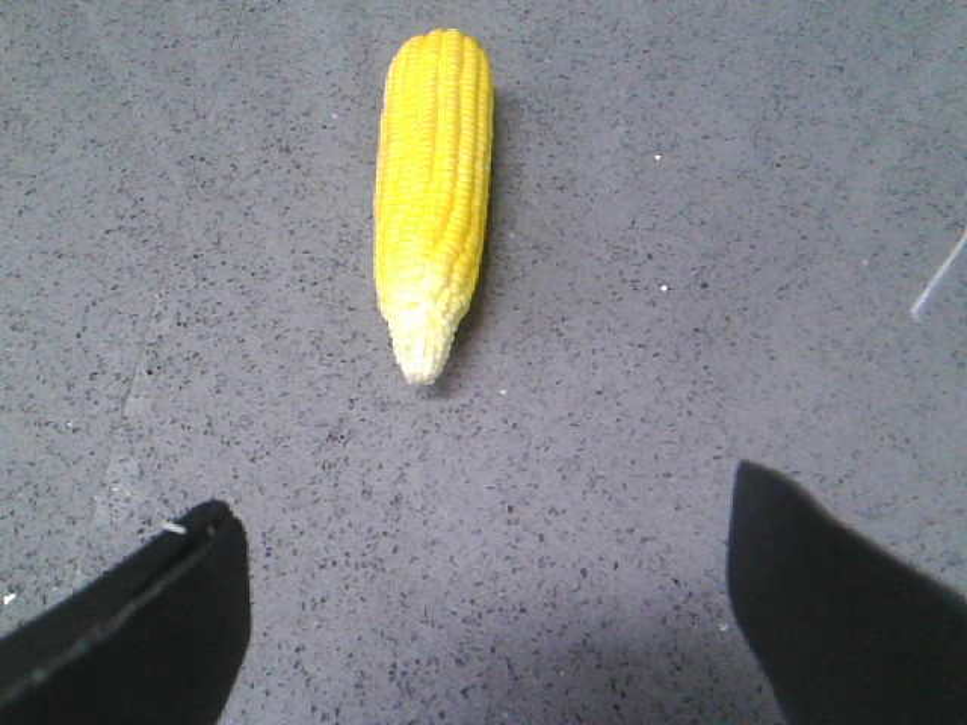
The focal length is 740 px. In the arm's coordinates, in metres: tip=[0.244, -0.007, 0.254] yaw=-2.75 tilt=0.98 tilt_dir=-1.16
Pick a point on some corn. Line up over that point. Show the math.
Corn: pixel (438, 104)
Going straight down, the gripper lands at: (512, 714)
Gap right in the picture ≈ -0.024 m
Gap up in the picture ≈ 0.231 m
Picture right, in the arm's axes = (cos(yaw), sin(yaw)) = (cos(-2.75), sin(-2.75)) = (-0.924, -0.382)
Picture up, in the arm's axes = (-sin(yaw), cos(yaw)) = (0.382, -0.924)
Move = gap right × picture right + gap up × picture up = -0.024 × (-0.924, -0.382) + 0.231 × (0.382, -0.924) = (0.110, -0.204) m
New position = tip + move = (0.244, -0.007) + (0.110, -0.204) = (0.354, -0.211) m
Distance to move = √(0.110² + (-0.204)²) = 0.232 m
Lined up before moving (within 0.02 m)? 0.232 ≥ 0.02, so no
